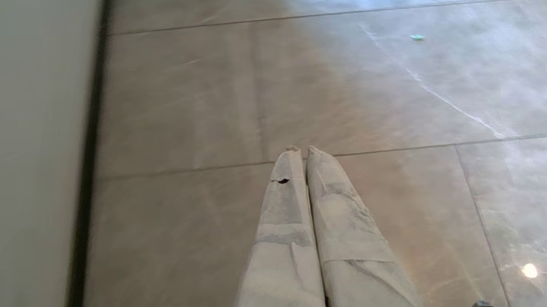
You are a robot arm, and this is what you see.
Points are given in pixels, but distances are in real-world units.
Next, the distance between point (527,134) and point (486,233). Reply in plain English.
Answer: Roughly 25.7 cm in a straight line.
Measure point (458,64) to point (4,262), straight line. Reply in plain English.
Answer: My estimate is 96.8 cm.
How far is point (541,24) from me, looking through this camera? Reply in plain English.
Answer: Close to 100.2 cm.
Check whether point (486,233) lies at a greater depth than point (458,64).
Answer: No
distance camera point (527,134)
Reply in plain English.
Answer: Its depth is about 85.1 cm.
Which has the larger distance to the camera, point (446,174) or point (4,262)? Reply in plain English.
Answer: Point (446,174).
